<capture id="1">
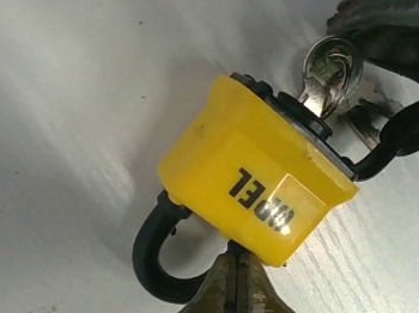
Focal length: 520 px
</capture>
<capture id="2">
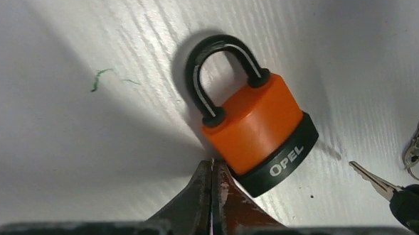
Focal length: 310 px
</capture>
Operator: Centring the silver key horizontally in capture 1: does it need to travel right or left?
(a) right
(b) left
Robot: b
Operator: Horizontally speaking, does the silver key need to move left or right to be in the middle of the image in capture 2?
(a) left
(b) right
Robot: a
